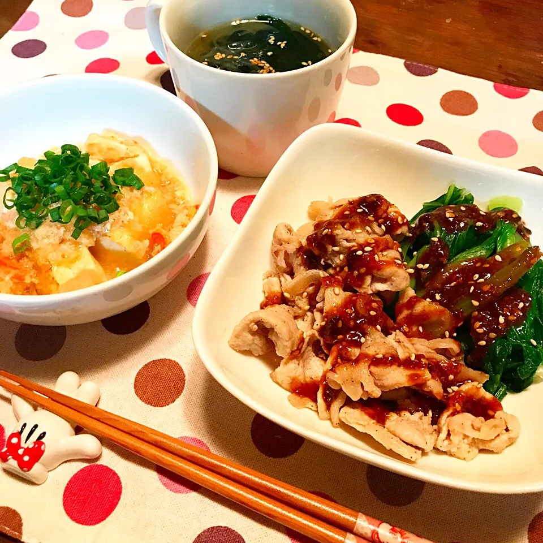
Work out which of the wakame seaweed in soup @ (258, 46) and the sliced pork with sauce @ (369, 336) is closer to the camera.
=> the sliced pork with sauce
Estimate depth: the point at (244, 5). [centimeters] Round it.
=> 46 cm
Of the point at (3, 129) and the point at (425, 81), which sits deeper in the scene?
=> the point at (425, 81)
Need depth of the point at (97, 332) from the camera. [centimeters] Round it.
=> 38 cm
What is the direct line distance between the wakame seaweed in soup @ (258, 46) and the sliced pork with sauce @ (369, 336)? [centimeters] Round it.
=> 20 cm
